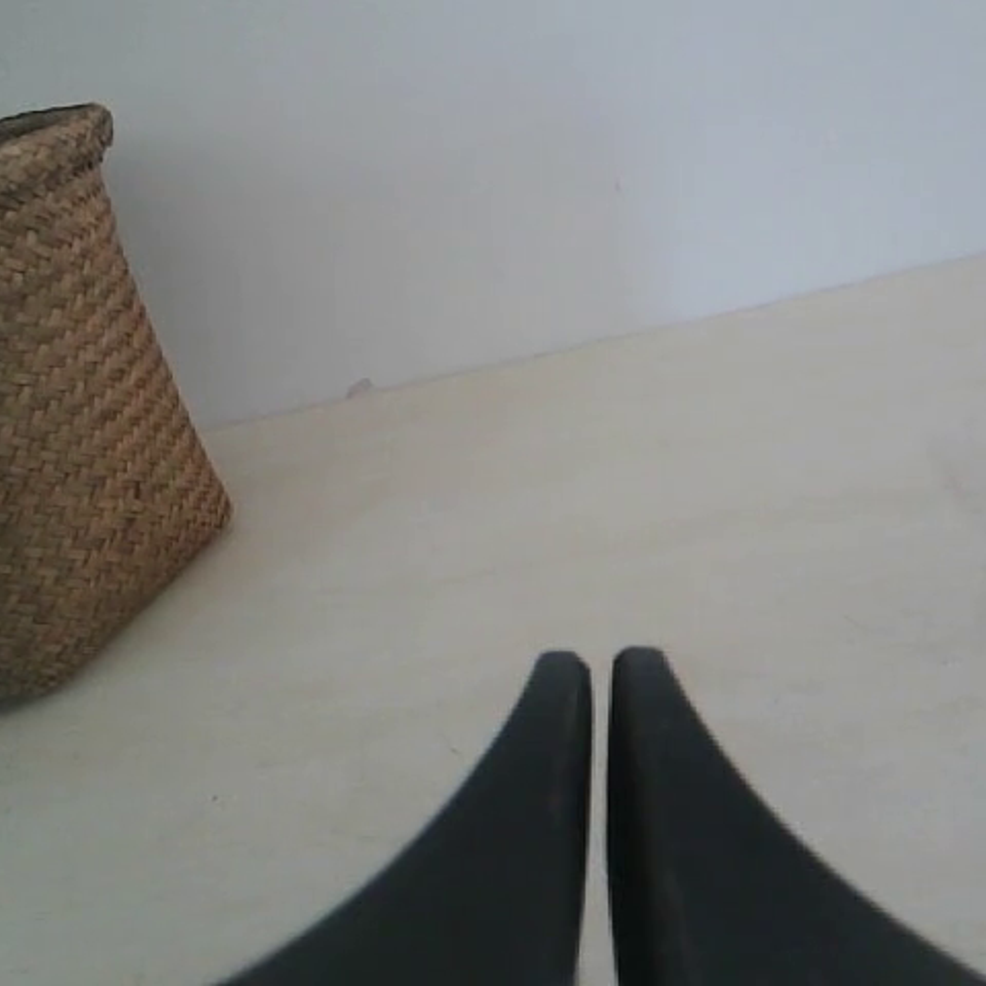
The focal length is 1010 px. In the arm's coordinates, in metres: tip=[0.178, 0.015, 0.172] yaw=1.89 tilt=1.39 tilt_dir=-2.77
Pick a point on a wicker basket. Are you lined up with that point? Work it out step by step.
Wicker basket: pixel (54, 411)
Spot straight below the gripper: below the image
Offset right in the image ≈ -0.277 m
Offset up in the image ≈ 0.328 m
Image right, in the arm's axes = (cos(yaw), sin(yaw)) = (cos(1.89), sin(1.89)) = (-0.314, 0.949)
Image up, in the arm's axes = (-sin(yaw), cos(yaw)) = (-0.949, -0.314)
Move = offset right · image right + offset up · image up = -0.277 · (-0.314, 0.949) + 0.328 · (-0.949, -0.314) = (-0.224, -0.366) m
Target = tip + move = (0.178, 0.015) + (-0.224, -0.366) = (-0.046, -0.351) m
Length of the move = √((-0.224)² + (-0.366)²) = 0.429 m
Lined up (within 0.02 m)? 0.429 ≥ 0.02, so no
